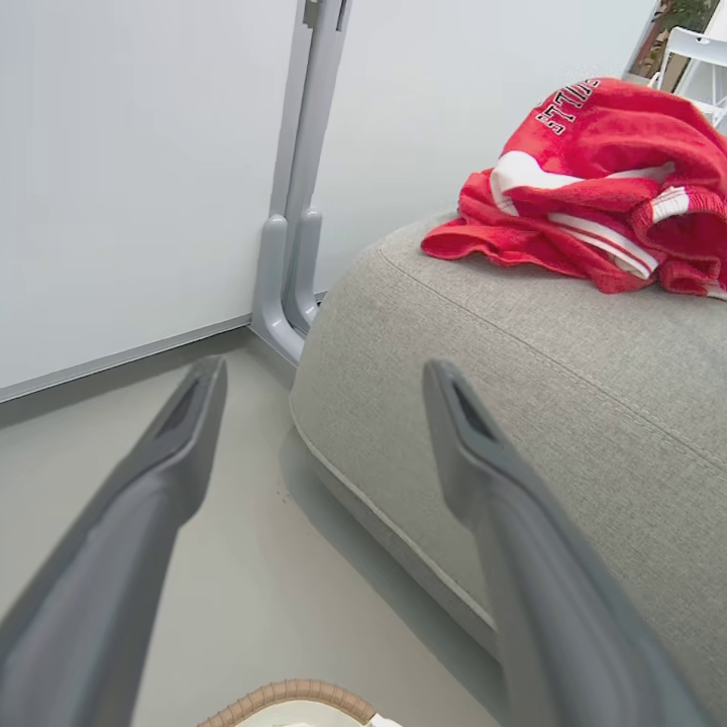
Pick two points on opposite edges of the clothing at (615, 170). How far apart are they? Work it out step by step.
True size: about 16.1 cm
Endpoints: (592, 284), (633, 83)
Size in the image = sqrt((633 - 592)^2 + (284 - 83)^2) = 205 px
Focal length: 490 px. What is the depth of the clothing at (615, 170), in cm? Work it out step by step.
Depth = focal length * true size / size in the image = 490 * 16.1 / 205 = 38.5 cm
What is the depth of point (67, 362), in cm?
59.3
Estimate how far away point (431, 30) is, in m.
0.686
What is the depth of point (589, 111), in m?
0.397
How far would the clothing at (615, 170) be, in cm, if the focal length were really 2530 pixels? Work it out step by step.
Depth = focal length * true size / size in the image = 2530 * 16.1 / 205 = 198.7 cm
